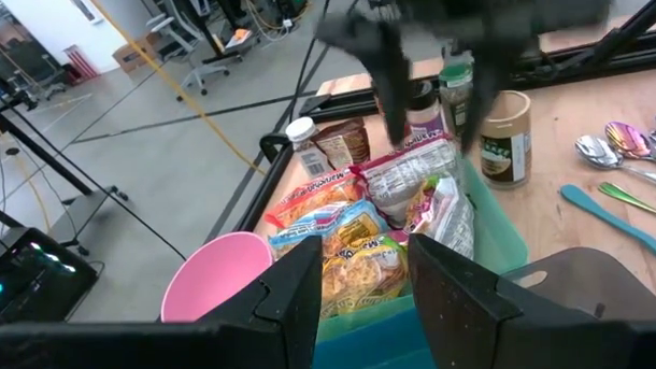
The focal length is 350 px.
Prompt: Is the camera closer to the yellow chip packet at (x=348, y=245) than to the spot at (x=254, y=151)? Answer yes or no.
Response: yes

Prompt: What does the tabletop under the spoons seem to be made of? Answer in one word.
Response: Wood

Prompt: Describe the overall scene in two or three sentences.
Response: A robot's dark gripper fingers reach towards a bin of colourful food packets on a light wooden table. Around the bin are a pink bowl, some jars, and several spoons and other utensils. Behind the table is a grey floor with office chairs, cables and other equipment.

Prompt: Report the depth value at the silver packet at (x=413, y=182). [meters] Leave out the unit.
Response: 0.39

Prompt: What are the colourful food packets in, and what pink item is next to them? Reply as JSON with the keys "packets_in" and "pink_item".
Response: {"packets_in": "bin", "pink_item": "bowl"}

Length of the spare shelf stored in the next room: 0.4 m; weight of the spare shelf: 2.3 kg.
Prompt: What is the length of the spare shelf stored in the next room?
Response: The spare shelf is 0.4 m long.

